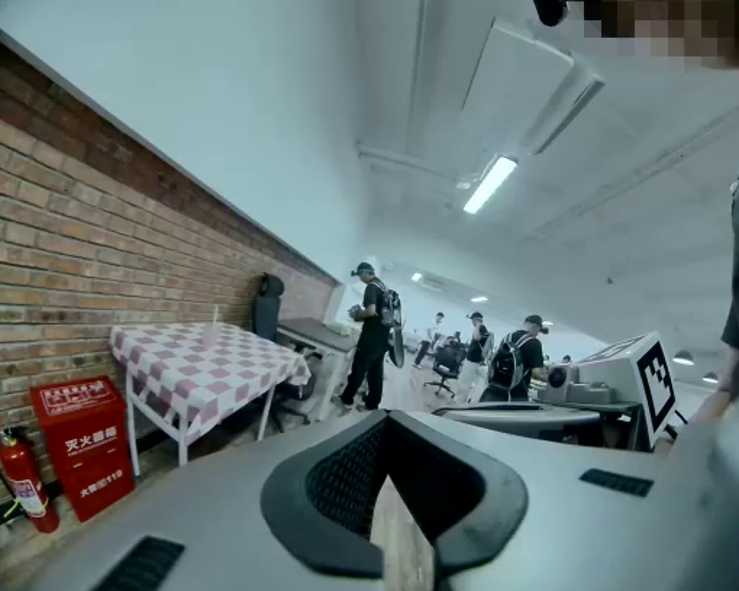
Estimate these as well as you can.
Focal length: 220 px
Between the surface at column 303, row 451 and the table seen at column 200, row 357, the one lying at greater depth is the table seen at column 200, row 357.
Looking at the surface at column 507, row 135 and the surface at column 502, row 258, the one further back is the surface at column 502, row 258.
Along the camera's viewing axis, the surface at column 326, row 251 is 8.2 ft out.
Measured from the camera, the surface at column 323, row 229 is 7.3 ft away.
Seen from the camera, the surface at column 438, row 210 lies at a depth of 11.7 ft.
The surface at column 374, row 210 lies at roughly 12.5 ft from the camera.
